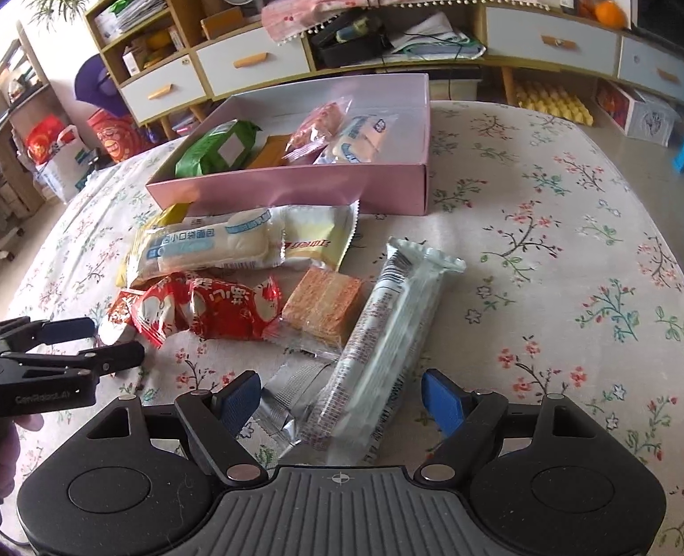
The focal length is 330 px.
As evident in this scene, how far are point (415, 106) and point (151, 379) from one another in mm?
375

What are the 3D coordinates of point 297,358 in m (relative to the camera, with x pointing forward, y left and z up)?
(0.174, 0.024, -0.043)

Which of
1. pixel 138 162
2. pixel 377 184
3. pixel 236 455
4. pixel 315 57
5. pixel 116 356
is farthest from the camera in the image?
pixel 315 57

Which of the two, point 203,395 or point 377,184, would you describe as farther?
point 377,184

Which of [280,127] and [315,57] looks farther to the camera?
[315,57]

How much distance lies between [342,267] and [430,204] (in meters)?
0.086

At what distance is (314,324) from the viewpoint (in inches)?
6.81

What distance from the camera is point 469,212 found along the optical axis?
229 mm

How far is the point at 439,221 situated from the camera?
229 mm

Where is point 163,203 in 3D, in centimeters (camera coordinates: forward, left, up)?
(28.5, 17.4, 7.5)

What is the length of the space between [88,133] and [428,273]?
1947 millimetres

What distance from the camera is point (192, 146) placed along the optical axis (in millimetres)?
293

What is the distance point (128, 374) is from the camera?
195 millimetres

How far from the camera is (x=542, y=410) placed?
0.072 m

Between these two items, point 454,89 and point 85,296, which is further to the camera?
point 454,89

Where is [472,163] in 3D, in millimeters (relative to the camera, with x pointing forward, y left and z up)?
(266, -115, 102)

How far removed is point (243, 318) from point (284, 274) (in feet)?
0.150

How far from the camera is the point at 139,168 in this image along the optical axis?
16.03 inches

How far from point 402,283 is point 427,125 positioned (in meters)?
0.144

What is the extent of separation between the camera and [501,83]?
3.095 feet

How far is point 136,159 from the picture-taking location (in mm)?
446

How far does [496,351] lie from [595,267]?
10.2 cm

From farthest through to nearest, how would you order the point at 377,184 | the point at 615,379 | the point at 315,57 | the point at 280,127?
1. the point at 315,57
2. the point at 280,127
3. the point at 377,184
4. the point at 615,379
